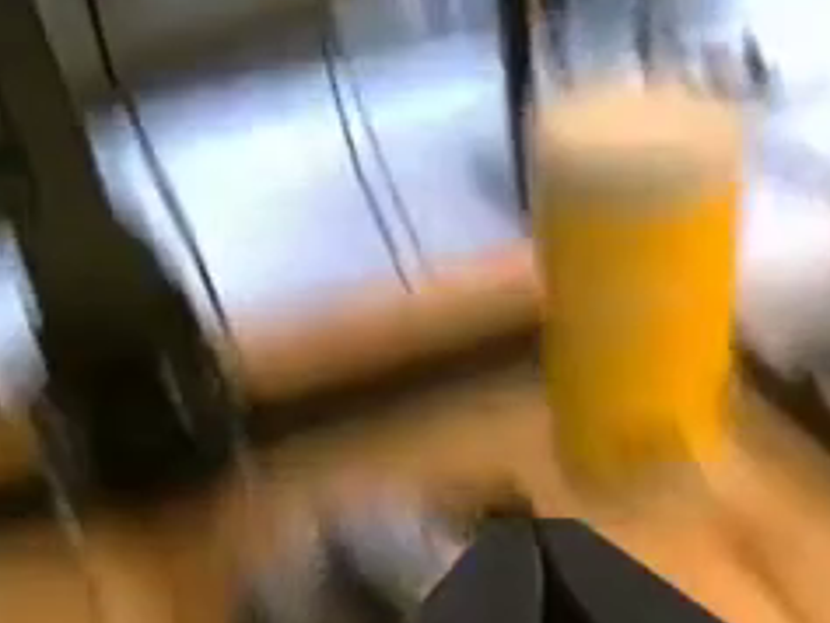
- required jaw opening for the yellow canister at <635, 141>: 9.6 cm.
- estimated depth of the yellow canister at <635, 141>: 53.7 cm.
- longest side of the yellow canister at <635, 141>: 20.4 cm.
